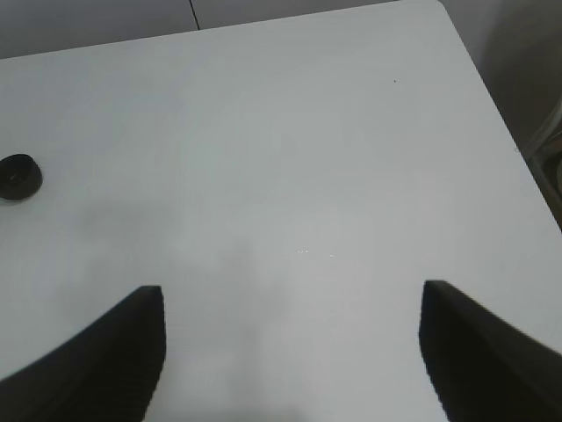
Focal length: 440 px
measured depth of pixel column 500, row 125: 45.8 centimetres
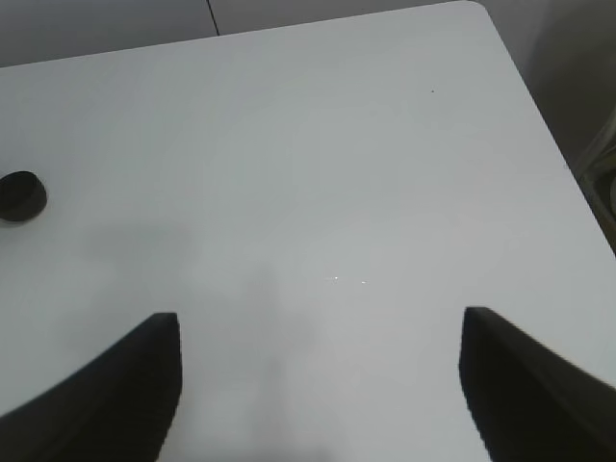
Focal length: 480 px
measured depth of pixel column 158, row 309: 38.4 centimetres
